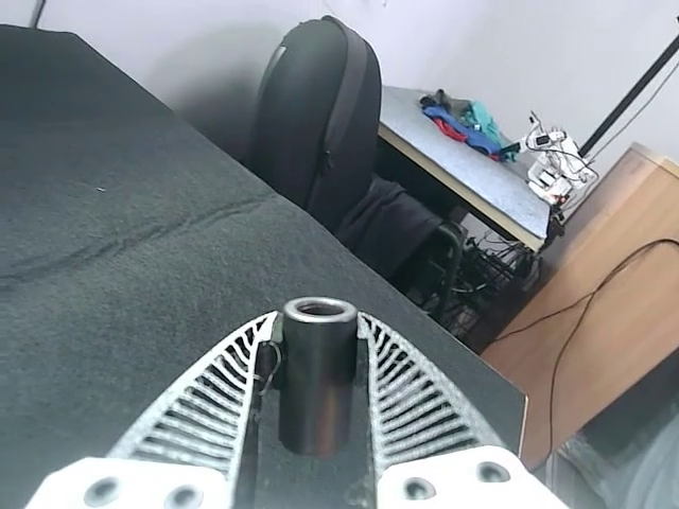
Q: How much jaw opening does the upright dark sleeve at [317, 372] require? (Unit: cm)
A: Around 1.9 centimetres
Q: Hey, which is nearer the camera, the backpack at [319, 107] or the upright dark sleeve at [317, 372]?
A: The upright dark sleeve
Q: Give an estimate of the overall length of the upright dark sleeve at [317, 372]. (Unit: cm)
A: Around 4.0 centimetres
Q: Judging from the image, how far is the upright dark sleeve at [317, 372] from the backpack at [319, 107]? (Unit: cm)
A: Around 53.2 centimetres
